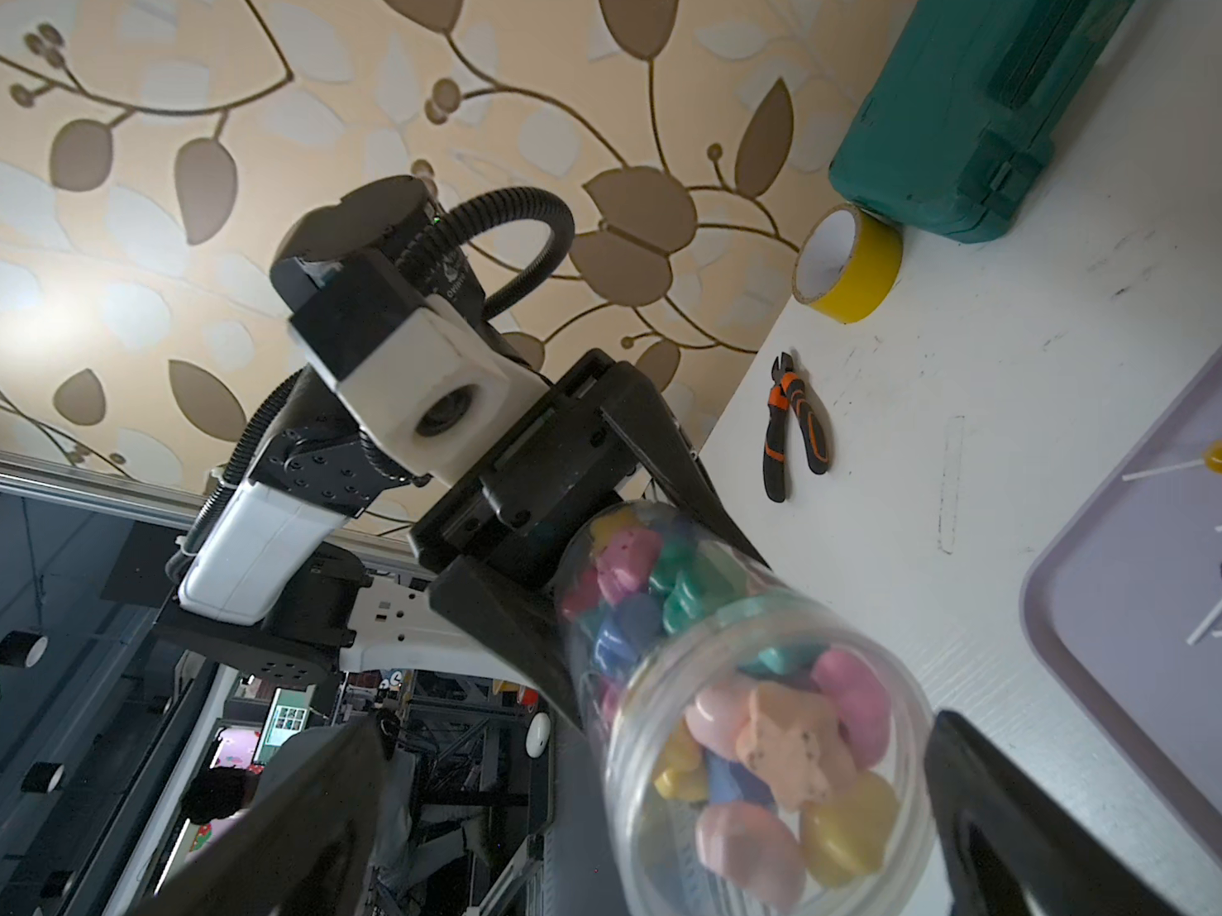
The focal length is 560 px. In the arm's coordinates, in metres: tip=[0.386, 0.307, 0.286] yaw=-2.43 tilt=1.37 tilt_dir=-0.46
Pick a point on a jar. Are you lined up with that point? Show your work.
Jar: at (804, 780)
Spot straight below the gripper: (666, 754)
Error right in the image ≈ 0.006 m
Error up in the image ≈ -0.002 m
Image right, in the arm's axes = (cos(yaw), sin(yaw)) = (cos(-2.43), sin(-2.43)) = (-0.757, -0.653)
Image up, in the arm's axes = (-sin(yaw), cos(yaw)) = (0.653, -0.757)
Move = error right × image right + error up × image up = 0.006 × (-0.757, -0.653) + (-0.002) × (0.653, -0.757) = (-0.006, -0.002) m
Goal = tip + move = (0.386, 0.307) + (-0.006, -0.002) = (0.380, 0.305) m
Distance to move = √((-0.006)² + (-0.002)²) = 0.006 m
Lined up (within 0.02 m)? 0.006 < 0.02, so yes
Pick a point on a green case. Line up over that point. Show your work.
Green case: at (942, 153)
Spot straight below the gripper: (666, 754)
Error right in the image ≈ 0.021 m
Error up in the image ≈ 0.362 m
Image right, in the arm's axes = (cos(yaw), sin(yaw)) = (cos(-2.43), sin(-2.43)) = (-0.757, -0.653)
Image up, in the arm's axes = (-sin(yaw), cos(yaw)) = (0.653, -0.757)
Move = error right × image right + error up × image up = 0.021 × (-0.757, -0.653) + 0.362 × (0.653, -0.757) = (0.220, -0.288) m
Goal = tip + move = (0.386, 0.307) + (0.220, -0.288) = (0.606, 0.019) m
Distance to move = √(0.220² + (-0.288)²) = 0.362 m
Already lined up (within 0.02 m)? 0.362 ≥ 0.02, so no
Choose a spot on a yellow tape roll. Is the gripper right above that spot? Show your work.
Yellow tape roll: at (849, 264)
Spot straight below the gripper: (666, 754)
Error right in the image ≈ -0.078 m (measured parallel to the ground, though from here the point appears right of the landing spot)
Error up in the image ≈ 0.374 m
Image right, in the arm's axes = (cos(yaw), sin(yaw)) = (cos(-2.43), sin(-2.43)) = (-0.757, -0.653)
Image up, in the arm's axes = (-sin(yaw), cos(yaw)) = (0.653, -0.757)
Move = error right × image right + error up × image up = -0.078 × (-0.757, -0.653) + 0.374 × (0.653, -0.757) = (0.303, -0.232) m
Goal = tip + move = (0.386, 0.307) + (0.303, -0.232) = (0.689, 0.075) m
Distance to move = √(0.303² + (-0.232)²) = 0.382 m
Lined up (within 0.02 m)? 0.382 ≥ 0.02, so no
